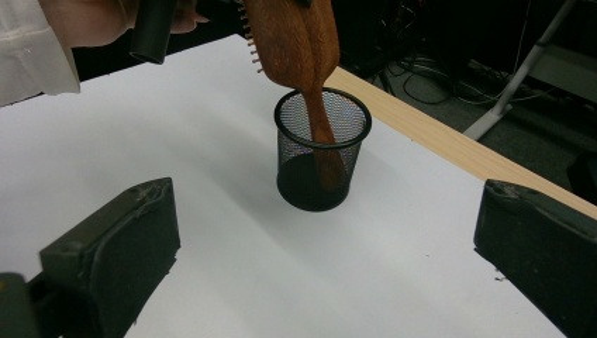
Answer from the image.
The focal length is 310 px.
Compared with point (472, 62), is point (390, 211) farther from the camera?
No.
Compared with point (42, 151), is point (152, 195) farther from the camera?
No.
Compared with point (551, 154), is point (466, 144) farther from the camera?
No.
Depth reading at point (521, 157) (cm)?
137.0cm, roughly.
